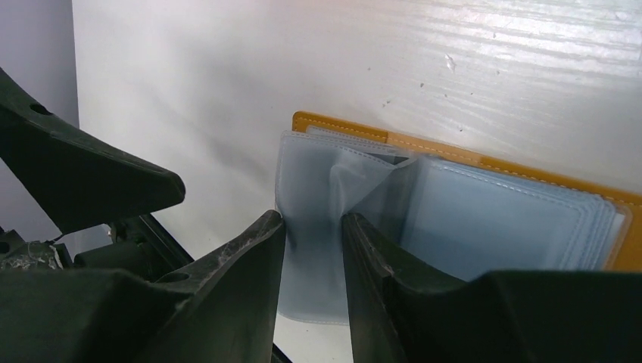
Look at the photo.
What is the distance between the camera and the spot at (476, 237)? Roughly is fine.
5 in
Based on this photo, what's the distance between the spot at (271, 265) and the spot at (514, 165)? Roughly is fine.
4 in
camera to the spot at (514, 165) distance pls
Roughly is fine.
5 in
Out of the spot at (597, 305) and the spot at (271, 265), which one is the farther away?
the spot at (271, 265)
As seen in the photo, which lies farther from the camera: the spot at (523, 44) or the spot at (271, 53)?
the spot at (271, 53)
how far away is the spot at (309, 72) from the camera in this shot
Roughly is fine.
7 in
